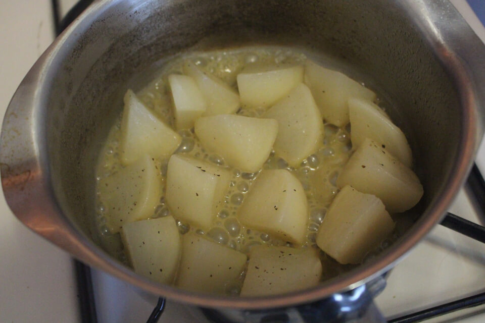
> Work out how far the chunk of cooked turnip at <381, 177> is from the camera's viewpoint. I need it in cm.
28.4 centimetres
